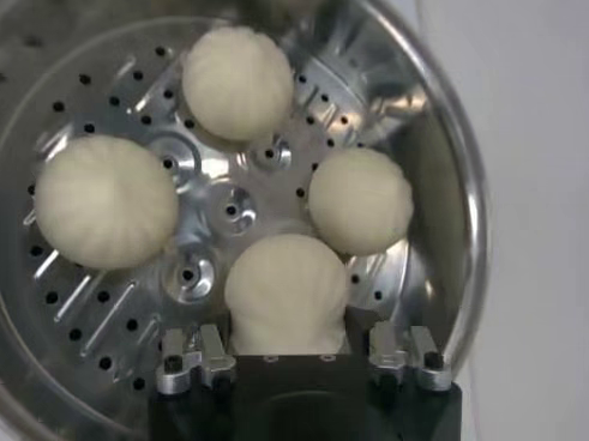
Q: Point 265,132 is how far from the camera, in m?
A: Approx. 0.260 meters
Q: In terms of distance from the camera, does point 524,95 exceed point 361,246?
A: Yes
Q: How far back from the lens is point 228,159, in m?
A: Approx. 0.271 meters
Q: What's the distance from my viewpoint to point 482,252, in m?
A: Approx. 0.244 meters
